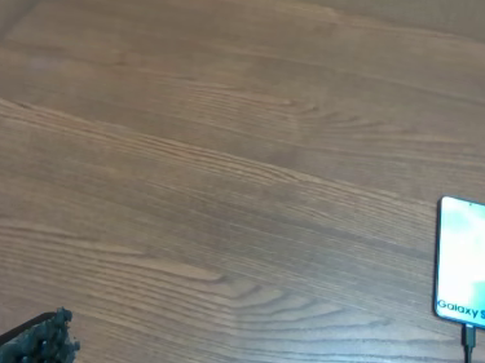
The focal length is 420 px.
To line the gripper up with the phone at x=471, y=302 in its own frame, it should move 21.6 cm to the right and 24.0 cm down.
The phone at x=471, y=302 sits 42.9 cm from the gripper's fingertips.
